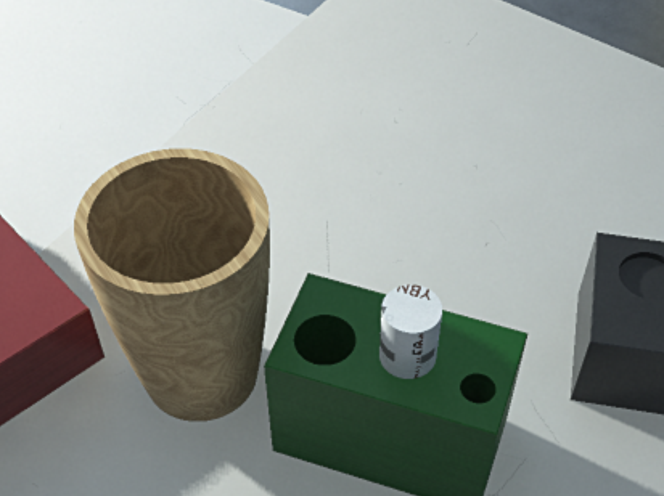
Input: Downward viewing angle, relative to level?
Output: 50 degrees
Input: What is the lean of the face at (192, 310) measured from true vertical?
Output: 2 degrees
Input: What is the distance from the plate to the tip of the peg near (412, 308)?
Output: 3.0 cm
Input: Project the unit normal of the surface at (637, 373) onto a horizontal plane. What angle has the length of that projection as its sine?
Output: 90 degrees
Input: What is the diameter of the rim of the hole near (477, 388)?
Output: 1.4 cm
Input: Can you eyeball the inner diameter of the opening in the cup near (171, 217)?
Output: 6.3 cm
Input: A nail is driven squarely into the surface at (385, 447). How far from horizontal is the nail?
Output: 0 degrees
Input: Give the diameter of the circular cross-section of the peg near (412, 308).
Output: 2.2 cm
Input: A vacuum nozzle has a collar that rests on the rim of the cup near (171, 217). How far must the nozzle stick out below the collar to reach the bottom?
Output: 10.5 cm
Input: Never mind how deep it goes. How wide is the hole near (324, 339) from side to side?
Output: 2.4 cm
